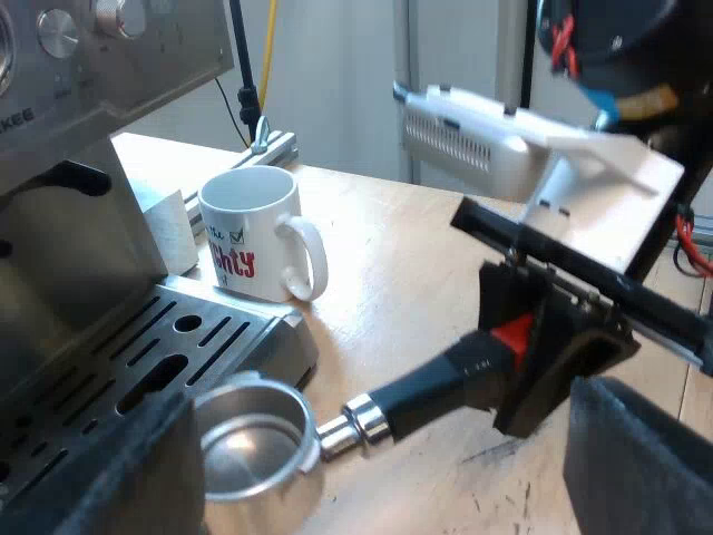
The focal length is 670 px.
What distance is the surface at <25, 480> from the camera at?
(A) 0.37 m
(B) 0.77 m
A
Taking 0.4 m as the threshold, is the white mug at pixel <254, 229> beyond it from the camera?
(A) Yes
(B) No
A
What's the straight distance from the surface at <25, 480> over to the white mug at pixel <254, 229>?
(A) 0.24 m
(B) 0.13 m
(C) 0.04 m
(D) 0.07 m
A
